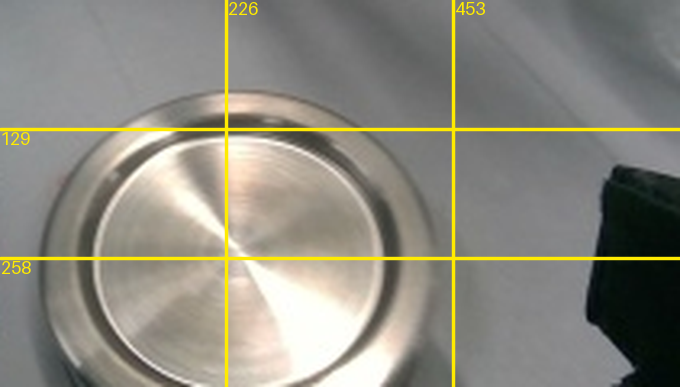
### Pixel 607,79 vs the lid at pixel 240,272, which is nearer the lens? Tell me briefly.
Going with the lid at pixel 240,272.

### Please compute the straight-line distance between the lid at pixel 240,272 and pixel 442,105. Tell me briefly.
Straight line: 7.4 cm.

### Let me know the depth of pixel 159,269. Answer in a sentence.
I'd estimate 12.2 cm.

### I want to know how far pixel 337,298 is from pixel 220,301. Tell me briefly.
Close to 2.0 cm.

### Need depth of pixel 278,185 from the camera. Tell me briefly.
13.4 cm from the camera.

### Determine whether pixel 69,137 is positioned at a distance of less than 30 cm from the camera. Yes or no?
yes

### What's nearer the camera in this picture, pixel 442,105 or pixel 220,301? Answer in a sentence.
Pixel 220,301 is nearer.

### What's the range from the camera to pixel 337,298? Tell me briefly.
Depth: 12.3 cm.

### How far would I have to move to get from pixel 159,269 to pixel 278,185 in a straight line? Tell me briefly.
Looks like 2.8 cm.

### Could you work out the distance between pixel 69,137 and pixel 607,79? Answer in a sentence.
I'd say 13.2 cm.

